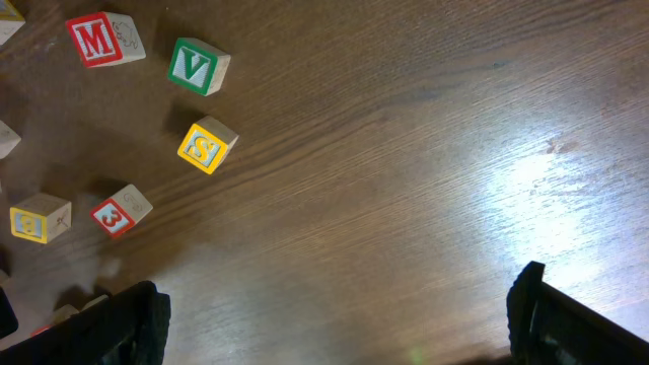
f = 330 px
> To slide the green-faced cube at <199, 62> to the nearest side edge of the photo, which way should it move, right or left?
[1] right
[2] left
[2] left
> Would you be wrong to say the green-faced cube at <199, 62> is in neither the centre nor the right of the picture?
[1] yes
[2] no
[2] no
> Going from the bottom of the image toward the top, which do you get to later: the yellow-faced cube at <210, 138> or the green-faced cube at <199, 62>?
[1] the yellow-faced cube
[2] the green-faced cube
[2] the green-faced cube
